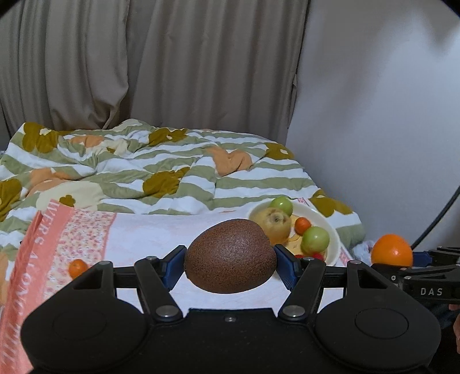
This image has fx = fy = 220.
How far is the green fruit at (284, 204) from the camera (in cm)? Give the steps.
Real span ~ 4.6 cm
Endpoints: (273, 199), (293, 208)
Span in pixels = sqrt((293 - 273)**2 + (208 - 199)**2) = 22 px
Depth = focal length * real span / span in pixels = 220 * 4.6 / 22 = 46.0 cm
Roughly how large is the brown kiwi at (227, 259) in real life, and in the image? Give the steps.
Real span ~ 5.9 cm
Endpoints: (189, 279), (268, 239)
Span in pixels = sqrt((268 - 189)**2 + (279 - 239)**2) = 89 px
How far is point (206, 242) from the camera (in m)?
0.134
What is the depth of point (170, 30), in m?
0.959
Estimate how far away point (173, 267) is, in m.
0.116
